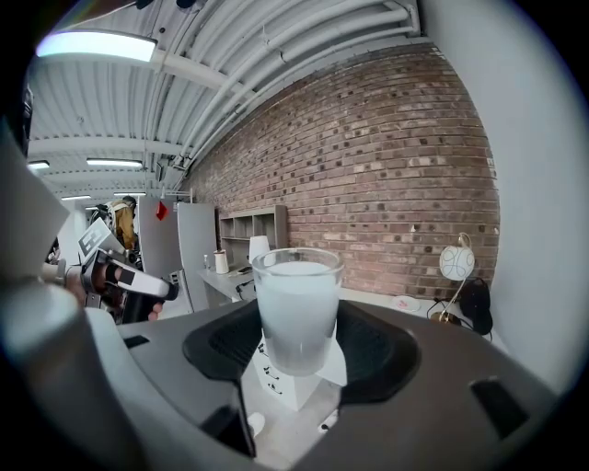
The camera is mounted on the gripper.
How far into the scene is point <241, 132>, counting from the camera (m)? No need to be exact.
1.4

What's the spatial distance between point <325, 280> and point <241, 132> (m)? No need to be exact.
2.0

depth from camera for point <400, 225>
I need it in m. No need to be exact.
0.7

Estimate, in the real 3D scene, the distance from point <405, 204> to point <245, 230>. I need it in m. No need to be exact.
1.4

Estimate the distance between the camera and point <245, 230>. I need it in m. No need to be exact.
1.4

Which is farther from the spot the photo was taken from, point <226, 261> or point <405, 204>?
point <226, 261>

